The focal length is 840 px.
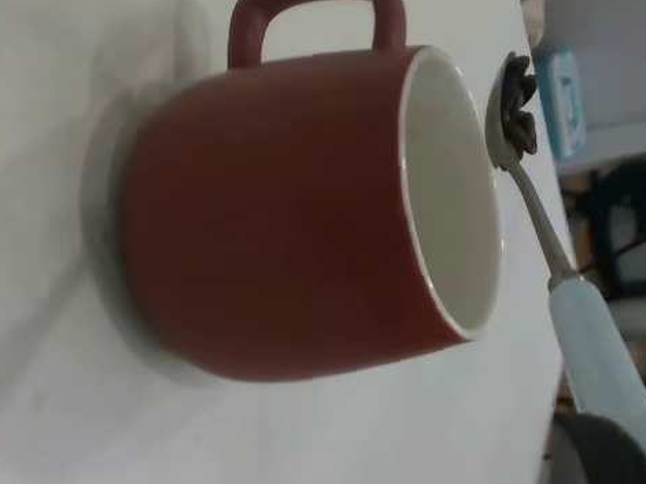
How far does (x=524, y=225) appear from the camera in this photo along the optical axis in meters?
0.660

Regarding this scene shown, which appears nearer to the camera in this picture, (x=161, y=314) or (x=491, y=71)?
(x=161, y=314)

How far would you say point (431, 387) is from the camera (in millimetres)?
439

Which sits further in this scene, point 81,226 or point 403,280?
point 81,226

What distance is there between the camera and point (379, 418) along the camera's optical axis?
1.234 ft

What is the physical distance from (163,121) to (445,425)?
0.278 meters

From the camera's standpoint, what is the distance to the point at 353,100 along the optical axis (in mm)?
205

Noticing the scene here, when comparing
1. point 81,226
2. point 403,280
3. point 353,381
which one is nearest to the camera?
point 403,280

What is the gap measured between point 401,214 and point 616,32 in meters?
1.387

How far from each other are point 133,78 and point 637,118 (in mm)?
1429

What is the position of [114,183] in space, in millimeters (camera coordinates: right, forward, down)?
(-59, 240, -17)

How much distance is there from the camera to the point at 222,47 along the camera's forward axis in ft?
0.987

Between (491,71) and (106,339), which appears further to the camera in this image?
(491,71)

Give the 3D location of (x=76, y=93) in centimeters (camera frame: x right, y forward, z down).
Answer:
(-6.7, 23.1, -4.0)

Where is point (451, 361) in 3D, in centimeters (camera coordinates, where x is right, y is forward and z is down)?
(7.3, 47.3, 6.8)

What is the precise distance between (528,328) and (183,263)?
0.465 metres

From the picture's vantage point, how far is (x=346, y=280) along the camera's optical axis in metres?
0.201

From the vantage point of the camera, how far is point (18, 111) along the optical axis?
0.212 metres

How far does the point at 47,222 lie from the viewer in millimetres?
215

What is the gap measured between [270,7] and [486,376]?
31.8 centimetres

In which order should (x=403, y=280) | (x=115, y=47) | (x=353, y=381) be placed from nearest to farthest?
(x=403, y=280) < (x=115, y=47) < (x=353, y=381)

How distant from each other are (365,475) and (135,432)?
150mm

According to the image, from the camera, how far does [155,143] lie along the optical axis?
22.5cm
